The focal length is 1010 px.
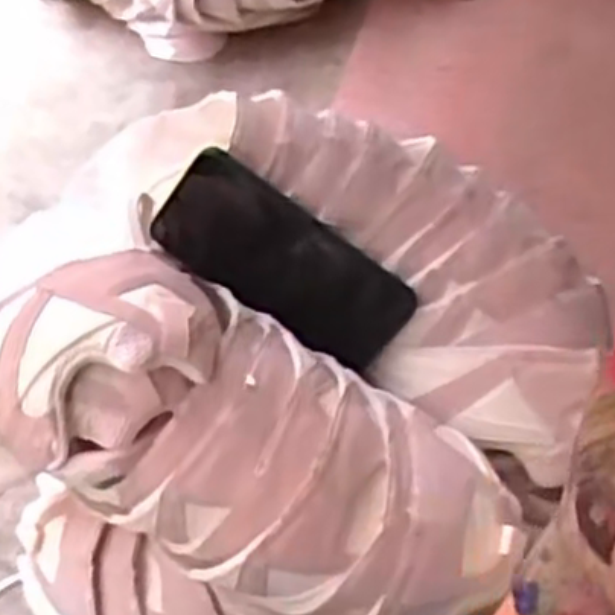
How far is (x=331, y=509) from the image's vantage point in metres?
0.552

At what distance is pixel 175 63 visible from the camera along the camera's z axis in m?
1.443

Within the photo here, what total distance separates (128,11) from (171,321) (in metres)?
1.042

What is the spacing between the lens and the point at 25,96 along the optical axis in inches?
55.36

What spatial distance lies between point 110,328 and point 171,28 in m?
0.964

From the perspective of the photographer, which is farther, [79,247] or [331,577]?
[79,247]

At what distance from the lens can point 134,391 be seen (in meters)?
0.569

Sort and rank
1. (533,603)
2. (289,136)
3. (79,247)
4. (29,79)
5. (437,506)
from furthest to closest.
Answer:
(29,79)
(79,247)
(289,136)
(437,506)
(533,603)

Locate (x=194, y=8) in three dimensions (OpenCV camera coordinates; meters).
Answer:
(-0.158, -0.416, 1.370)

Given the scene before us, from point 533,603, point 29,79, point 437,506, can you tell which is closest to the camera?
point 533,603

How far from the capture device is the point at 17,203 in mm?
1312

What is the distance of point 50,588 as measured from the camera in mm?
730

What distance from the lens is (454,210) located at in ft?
2.163

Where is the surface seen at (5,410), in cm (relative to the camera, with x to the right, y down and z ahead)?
(-17.2, 5.8, 57.9)

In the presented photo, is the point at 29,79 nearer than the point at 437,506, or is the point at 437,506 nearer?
the point at 437,506

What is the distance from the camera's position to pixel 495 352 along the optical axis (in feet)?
2.121

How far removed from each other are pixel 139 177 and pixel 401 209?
24.2 centimetres

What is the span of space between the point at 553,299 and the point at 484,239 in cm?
5.6

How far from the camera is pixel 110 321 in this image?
55.3 centimetres

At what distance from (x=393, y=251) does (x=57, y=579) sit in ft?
1.071

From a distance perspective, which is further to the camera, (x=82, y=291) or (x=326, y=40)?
(x=326, y=40)

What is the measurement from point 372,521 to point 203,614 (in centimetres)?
19.2

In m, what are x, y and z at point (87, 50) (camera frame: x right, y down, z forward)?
(-0.327, -0.380, 1.462)
